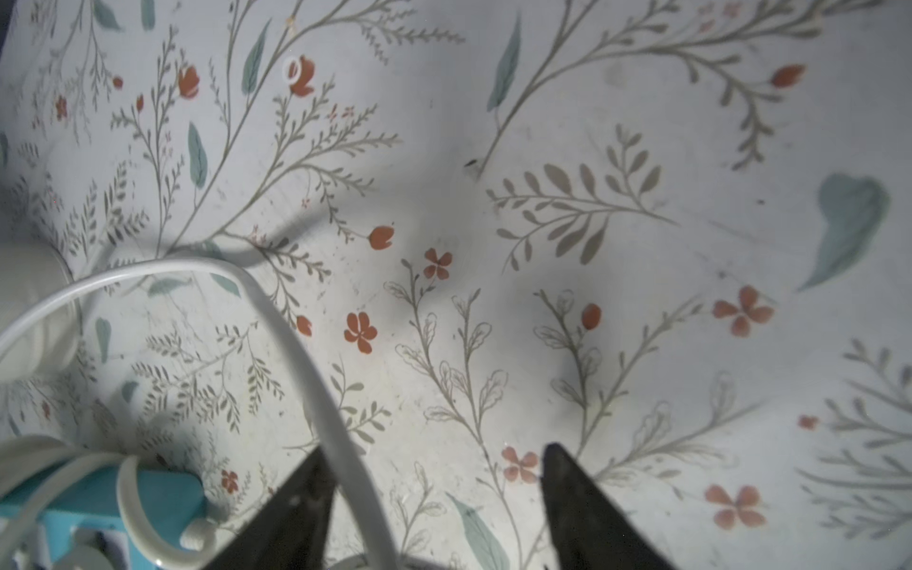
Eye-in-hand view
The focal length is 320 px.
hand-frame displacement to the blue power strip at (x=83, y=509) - left 18.4 cm, then down 8.3 cm, then forward 3.3 cm
